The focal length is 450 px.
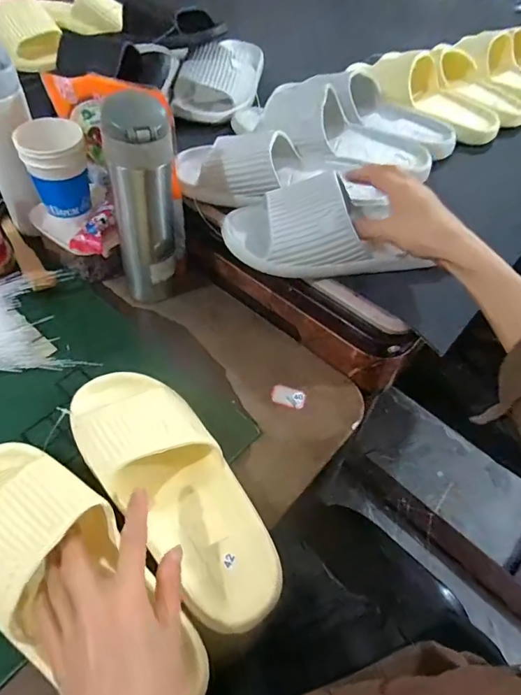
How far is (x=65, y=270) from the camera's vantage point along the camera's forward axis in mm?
576

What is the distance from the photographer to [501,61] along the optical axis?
2.684ft

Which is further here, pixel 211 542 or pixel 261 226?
pixel 261 226

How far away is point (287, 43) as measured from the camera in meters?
1.474

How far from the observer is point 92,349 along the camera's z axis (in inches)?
20.70

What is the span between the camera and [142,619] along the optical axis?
0.289 metres

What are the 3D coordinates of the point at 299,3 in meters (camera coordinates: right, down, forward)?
(0.121, -1.055, 1.388)

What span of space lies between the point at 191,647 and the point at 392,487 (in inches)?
37.96

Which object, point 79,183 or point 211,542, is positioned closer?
point 211,542

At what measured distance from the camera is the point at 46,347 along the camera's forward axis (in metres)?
0.513

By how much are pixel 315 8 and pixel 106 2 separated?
86.4cm

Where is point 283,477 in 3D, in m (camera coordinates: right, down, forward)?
(0.022, 0.128, 0.444)

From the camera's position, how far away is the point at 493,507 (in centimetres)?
112.9

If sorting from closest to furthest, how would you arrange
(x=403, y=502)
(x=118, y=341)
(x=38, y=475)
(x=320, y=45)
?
1. (x=38, y=475)
2. (x=118, y=341)
3. (x=403, y=502)
4. (x=320, y=45)

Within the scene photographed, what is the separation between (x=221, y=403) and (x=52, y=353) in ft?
0.656

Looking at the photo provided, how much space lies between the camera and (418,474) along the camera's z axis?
1205mm

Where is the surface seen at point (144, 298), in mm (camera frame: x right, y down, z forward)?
(-145, -61, 569)

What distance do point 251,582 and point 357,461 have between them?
0.911m

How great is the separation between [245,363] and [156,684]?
31.8 centimetres

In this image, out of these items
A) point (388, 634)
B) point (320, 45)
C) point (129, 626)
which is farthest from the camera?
point (320, 45)

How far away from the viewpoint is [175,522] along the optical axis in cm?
39.2

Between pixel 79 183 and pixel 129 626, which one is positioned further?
pixel 79 183

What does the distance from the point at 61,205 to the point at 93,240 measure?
74mm
